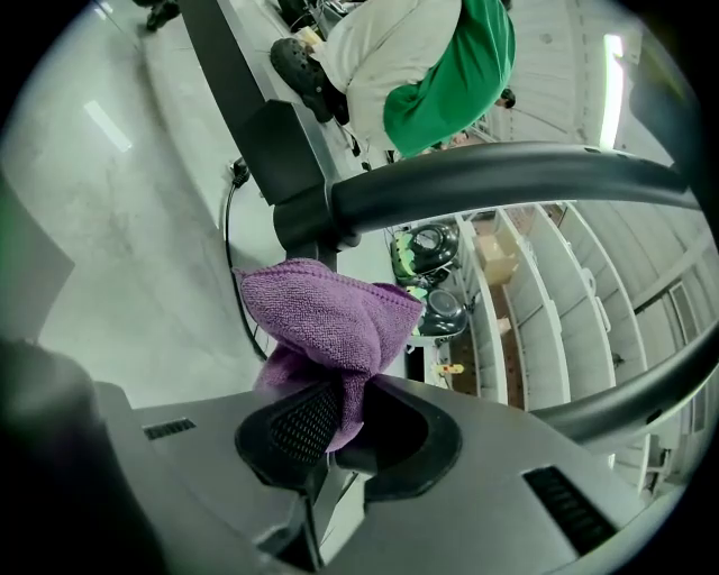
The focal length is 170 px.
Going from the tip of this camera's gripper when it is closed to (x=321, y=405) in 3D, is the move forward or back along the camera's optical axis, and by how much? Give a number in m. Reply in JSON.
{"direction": "back", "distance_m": 0.028}

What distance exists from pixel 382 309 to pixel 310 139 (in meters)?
0.14

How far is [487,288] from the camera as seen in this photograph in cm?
96.7

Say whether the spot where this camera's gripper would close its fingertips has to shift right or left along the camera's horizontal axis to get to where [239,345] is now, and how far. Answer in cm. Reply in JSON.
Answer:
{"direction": "left", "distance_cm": 13.3}

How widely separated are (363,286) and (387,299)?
0.02 metres

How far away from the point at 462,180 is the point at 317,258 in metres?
0.12

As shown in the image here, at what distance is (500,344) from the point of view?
0.79 m

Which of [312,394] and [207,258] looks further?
[207,258]

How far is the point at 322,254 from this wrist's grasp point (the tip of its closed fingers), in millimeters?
92

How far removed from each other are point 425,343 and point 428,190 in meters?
0.92

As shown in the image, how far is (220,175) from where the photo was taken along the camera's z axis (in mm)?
161

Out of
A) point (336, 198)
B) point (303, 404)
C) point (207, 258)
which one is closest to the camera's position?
point (303, 404)

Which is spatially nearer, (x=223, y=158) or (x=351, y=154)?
(x=223, y=158)

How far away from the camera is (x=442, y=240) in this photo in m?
0.86

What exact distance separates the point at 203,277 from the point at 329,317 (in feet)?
0.54

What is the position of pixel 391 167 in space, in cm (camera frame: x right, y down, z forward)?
(2.7, -9.3, 11.3)

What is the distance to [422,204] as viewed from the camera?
111 mm

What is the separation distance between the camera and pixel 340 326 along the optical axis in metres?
0.09

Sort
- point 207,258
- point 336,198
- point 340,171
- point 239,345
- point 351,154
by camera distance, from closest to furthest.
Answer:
point 336,198 < point 207,258 < point 239,345 < point 340,171 < point 351,154

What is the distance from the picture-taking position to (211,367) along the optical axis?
0.14 meters

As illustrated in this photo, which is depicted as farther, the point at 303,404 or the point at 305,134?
the point at 305,134

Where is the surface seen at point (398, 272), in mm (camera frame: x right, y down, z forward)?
(258, -102, 1014)

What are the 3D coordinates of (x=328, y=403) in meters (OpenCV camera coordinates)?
(-0.015, 0.064, 0.084)

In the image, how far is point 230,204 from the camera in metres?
0.18

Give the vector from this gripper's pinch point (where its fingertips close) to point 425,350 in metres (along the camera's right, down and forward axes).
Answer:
(0.422, 0.317, 0.838)

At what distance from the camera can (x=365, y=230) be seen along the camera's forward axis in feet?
0.46

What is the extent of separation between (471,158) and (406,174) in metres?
0.05
